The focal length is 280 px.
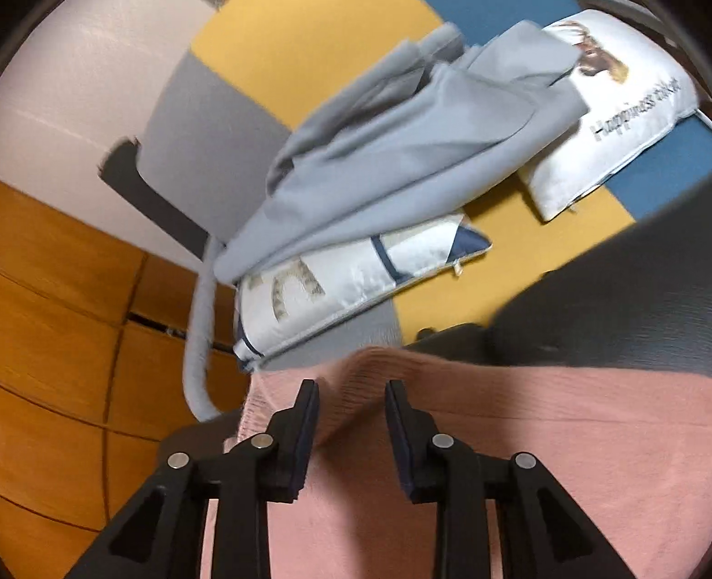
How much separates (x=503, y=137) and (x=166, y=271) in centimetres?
132.4

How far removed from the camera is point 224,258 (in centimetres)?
62.3

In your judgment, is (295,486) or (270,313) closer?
(295,486)

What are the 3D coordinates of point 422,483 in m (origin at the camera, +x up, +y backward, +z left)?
(-0.050, -0.059, -0.018)

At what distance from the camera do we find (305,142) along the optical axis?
0.45 metres

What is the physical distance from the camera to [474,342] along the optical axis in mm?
158

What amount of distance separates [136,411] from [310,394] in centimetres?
104.3

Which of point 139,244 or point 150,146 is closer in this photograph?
point 150,146

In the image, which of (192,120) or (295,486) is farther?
(192,120)

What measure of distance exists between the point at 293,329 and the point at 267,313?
65mm

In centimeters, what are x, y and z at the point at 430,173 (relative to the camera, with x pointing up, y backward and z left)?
(14.7, -32.5, -9.3)

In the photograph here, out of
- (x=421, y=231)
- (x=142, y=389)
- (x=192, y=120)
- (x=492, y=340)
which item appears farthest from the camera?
(x=142, y=389)

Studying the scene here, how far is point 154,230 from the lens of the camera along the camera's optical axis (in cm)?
96.6

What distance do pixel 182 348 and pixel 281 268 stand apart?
78.5 cm

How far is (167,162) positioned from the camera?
55.0cm

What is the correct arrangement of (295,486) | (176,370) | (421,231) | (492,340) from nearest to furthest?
(295,486)
(492,340)
(421,231)
(176,370)

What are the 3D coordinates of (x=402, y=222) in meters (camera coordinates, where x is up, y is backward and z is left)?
(0.087, -0.358, -0.060)

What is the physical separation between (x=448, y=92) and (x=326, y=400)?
0.44 metres

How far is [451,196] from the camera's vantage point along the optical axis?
317 mm

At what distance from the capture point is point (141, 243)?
3.291 ft

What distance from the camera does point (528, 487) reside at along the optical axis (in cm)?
4.8

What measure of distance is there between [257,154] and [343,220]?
310 mm

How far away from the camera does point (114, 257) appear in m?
0.88
